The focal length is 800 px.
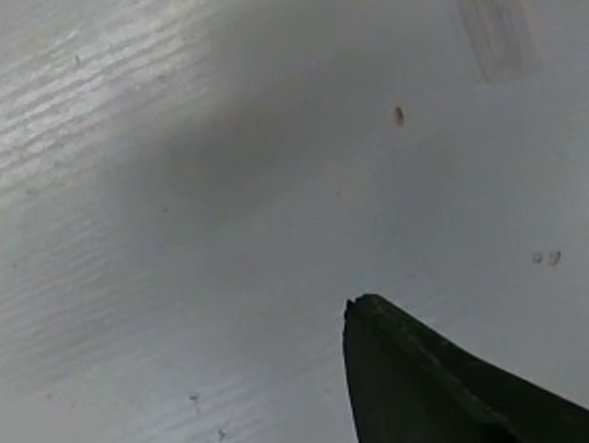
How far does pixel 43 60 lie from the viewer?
23.3cm

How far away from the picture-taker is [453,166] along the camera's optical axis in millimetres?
249

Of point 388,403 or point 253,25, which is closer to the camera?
point 388,403

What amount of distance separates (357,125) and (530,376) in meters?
0.097

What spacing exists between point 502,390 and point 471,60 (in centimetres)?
15.9

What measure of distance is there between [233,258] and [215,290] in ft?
0.040

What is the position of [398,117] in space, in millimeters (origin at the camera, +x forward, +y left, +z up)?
(244, -30, 31)

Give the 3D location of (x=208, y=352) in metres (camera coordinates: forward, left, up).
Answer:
(0.256, 0.028, -0.042)

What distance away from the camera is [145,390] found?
0.257m

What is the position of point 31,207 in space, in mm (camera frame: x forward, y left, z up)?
(242, 82, 4)

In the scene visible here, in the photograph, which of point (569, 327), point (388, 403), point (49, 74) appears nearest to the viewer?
point (388, 403)

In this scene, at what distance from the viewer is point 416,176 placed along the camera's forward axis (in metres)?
0.249

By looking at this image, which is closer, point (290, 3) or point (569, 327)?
point (290, 3)

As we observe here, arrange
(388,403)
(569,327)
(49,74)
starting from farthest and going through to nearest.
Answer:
(569,327)
(49,74)
(388,403)

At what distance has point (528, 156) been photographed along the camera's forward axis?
250 mm

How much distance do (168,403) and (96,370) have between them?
0.026m

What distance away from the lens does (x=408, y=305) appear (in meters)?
0.257

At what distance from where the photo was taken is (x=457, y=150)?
248 millimetres

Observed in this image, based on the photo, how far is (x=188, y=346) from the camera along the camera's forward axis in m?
0.255

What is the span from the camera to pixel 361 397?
13.9cm

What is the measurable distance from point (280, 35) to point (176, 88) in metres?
0.034

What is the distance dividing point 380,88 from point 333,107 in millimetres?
15
